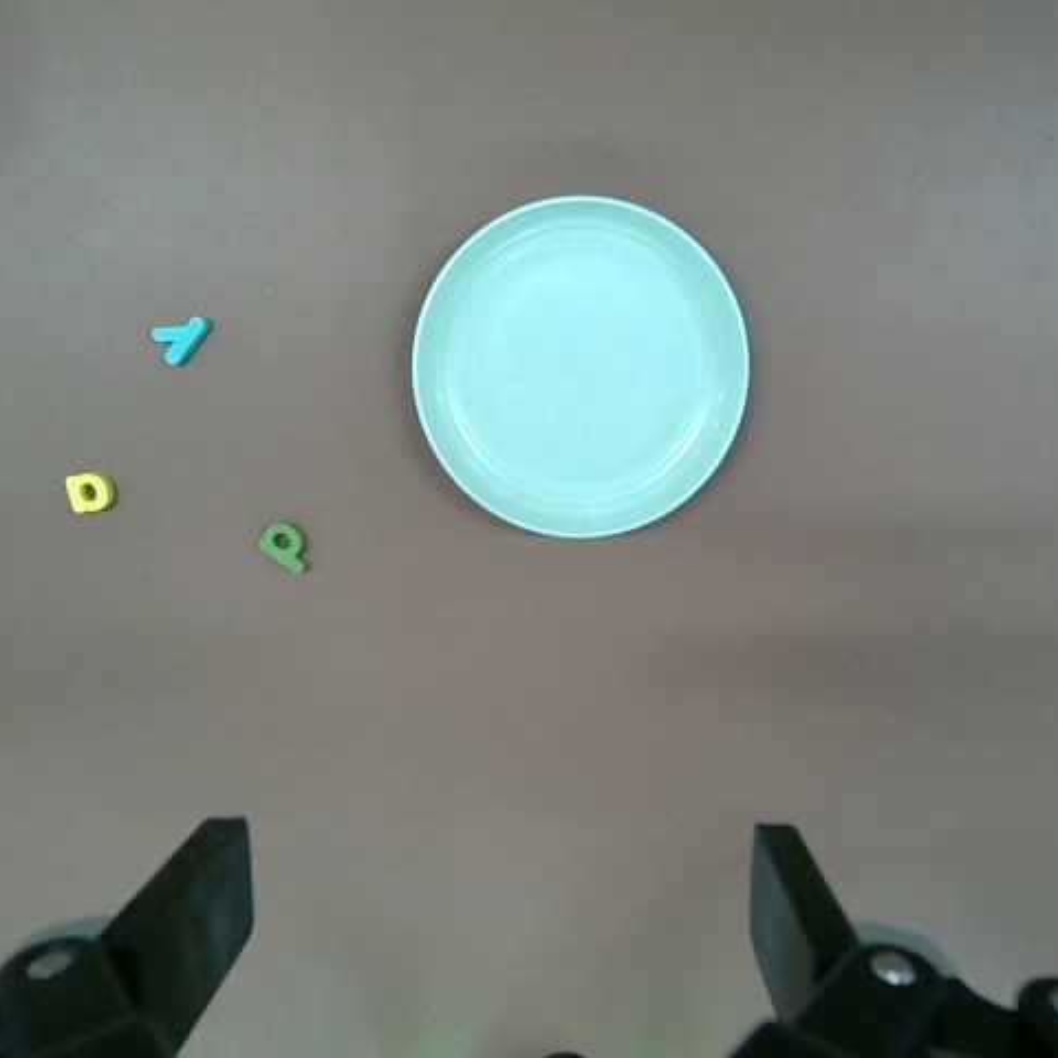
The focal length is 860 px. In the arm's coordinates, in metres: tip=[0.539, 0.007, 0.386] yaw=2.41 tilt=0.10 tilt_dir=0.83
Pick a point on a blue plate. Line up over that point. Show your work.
Blue plate: pixel (583, 358)
Where the gripper would land: (542, 500)
Error right in the image ≈ 0.026 m
Error up in the image ≈ 0.088 m
Image right, in the arm's axes = (cos(yaw), sin(yaw)) = (cos(2.41), sin(2.41)) = (-0.744, 0.668)
Image up, in the arm's axes = (-sin(yaw), cos(yaw)) = (-0.668, -0.744)
Move = error right · image right + error up · image up = 0.026 · (-0.744, 0.668) + 0.088 · (-0.668, -0.744) = (-0.078, -0.048) m
Target = tip + move = (0.539, 0.007) + (-0.078, -0.048) = (0.461, -0.041) m
Distance to move = √((-0.078)² + (-0.048)²) = 0.092 m
Lined up before moving (within 0.02 m)? 0.092 ≥ 0.02, so no
